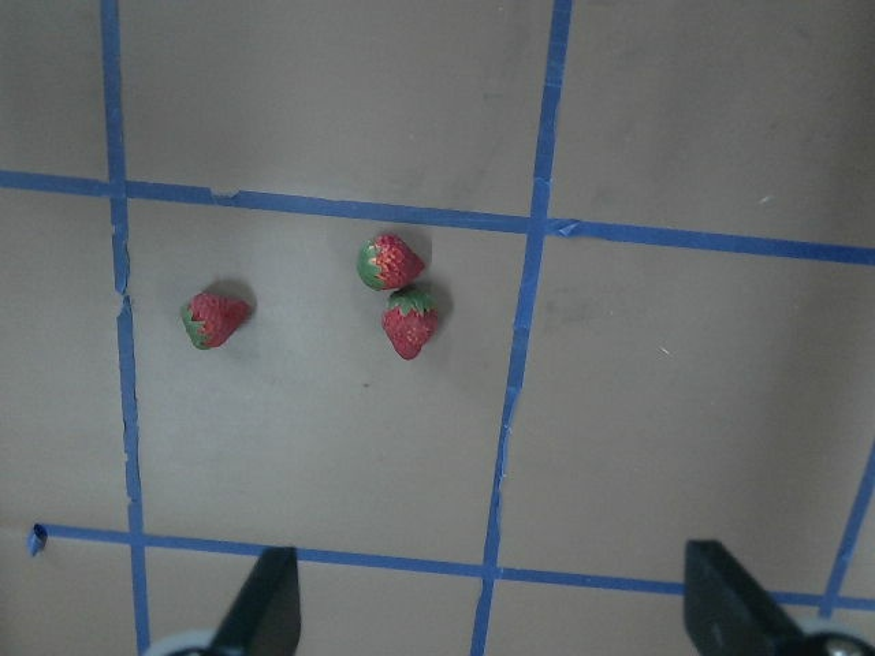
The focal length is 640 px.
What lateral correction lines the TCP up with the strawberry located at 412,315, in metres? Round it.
Left by 0.03 m.
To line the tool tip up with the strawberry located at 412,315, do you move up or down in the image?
Up.
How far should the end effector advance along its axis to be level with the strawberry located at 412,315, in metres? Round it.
0.20 m.
